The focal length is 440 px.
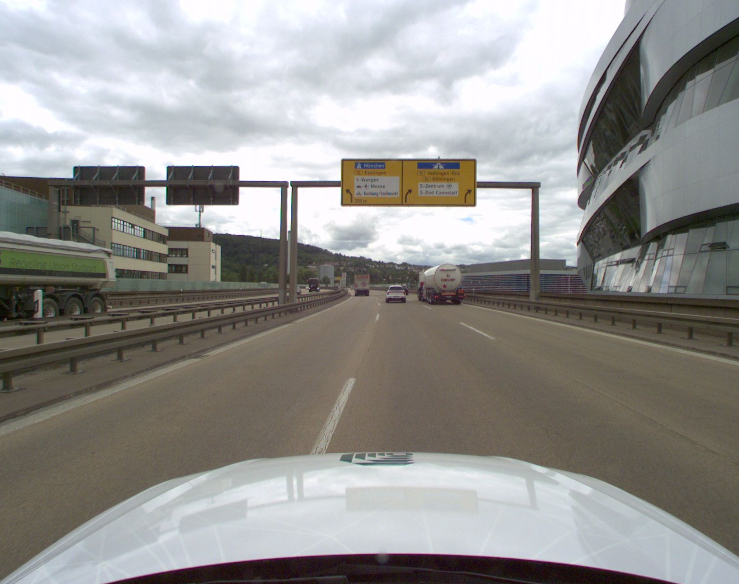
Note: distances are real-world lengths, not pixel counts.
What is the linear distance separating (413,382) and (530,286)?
21.7 meters

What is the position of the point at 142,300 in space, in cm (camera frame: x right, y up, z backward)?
(-1948, -75, -3817)

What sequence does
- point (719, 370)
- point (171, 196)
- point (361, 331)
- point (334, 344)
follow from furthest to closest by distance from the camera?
point (171, 196), point (361, 331), point (334, 344), point (719, 370)

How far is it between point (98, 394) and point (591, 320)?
53.4ft

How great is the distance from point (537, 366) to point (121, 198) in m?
27.9

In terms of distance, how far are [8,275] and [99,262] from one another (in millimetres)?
4509

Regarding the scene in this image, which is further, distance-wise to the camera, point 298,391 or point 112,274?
point 112,274

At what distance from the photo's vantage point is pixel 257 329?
1599 centimetres

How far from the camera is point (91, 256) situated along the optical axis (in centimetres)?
1824

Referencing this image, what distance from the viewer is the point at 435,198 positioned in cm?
2625

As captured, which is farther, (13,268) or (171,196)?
(171,196)

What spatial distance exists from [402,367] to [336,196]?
1962 cm

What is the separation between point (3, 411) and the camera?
5.53 metres

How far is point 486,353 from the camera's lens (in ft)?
32.5

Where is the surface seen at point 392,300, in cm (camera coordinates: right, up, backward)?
(211, -76, -4153)

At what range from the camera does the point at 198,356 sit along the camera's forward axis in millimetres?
10463

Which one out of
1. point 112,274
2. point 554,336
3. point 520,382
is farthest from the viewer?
point 112,274

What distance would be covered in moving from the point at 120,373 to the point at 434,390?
5553 millimetres

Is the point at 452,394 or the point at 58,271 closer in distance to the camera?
the point at 452,394

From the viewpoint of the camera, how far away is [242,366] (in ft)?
28.6

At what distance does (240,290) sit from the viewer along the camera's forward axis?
67002mm

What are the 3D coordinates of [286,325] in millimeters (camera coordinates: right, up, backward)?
(-3477, -1358, -18687)

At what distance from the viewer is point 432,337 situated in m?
13.1
